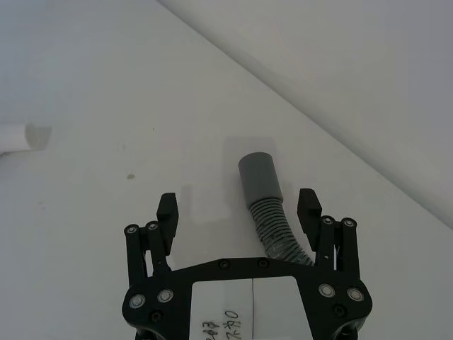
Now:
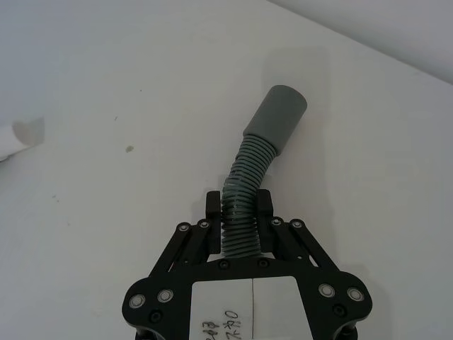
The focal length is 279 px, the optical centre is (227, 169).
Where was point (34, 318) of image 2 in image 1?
out of view
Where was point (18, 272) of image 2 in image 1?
out of view
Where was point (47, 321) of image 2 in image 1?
out of view
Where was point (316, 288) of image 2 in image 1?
on the gripper
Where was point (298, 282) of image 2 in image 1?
on the gripper
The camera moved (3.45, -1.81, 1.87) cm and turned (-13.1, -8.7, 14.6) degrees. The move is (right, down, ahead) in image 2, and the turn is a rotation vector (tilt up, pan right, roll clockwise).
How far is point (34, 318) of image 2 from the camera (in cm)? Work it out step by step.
Match in image 1: out of view, so can't triangulate
Estimated depth: about 18.5 cm
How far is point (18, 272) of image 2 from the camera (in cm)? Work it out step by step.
Match in image 1: out of view, so can't triangulate
Estimated depth: about 19.4 cm
